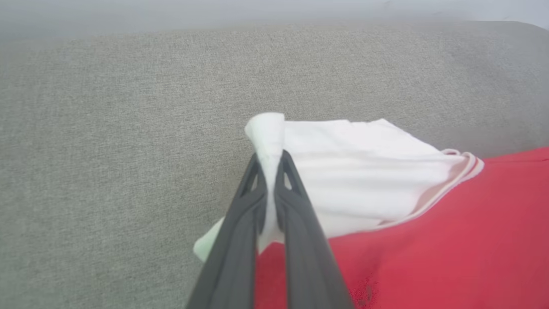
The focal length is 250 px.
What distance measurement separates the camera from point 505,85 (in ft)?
1.038

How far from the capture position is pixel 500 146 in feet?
0.874

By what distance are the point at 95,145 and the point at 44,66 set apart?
10.2 cm

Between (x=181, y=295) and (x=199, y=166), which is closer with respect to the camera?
(x=181, y=295)

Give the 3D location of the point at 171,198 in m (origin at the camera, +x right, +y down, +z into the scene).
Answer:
(-0.077, 0.032, 0.189)

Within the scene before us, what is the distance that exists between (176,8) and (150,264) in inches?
15.35

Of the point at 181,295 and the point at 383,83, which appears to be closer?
the point at 181,295

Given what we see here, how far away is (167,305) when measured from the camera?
0.542 feet

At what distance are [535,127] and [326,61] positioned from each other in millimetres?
289

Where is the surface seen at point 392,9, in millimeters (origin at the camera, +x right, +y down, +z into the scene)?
(239, -293, 468)

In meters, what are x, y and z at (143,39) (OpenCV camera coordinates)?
(-0.134, -0.118, 0.246)

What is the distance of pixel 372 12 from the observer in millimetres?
465

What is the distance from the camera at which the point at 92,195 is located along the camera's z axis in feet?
0.593

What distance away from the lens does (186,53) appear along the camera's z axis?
0.809ft

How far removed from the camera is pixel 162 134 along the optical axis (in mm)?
207

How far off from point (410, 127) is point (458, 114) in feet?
0.247

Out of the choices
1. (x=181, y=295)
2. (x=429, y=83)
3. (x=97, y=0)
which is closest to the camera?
(x=181, y=295)

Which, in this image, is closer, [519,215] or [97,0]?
[519,215]

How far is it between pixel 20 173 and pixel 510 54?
24.19 inches

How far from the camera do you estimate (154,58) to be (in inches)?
9.37

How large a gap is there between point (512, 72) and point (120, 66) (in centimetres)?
51.2

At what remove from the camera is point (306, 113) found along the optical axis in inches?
9.29

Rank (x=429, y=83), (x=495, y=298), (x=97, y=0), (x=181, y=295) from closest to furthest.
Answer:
(x=181, y=295) < (x=495, y=298) < (x=429, y=83) < (x=97, y=0)
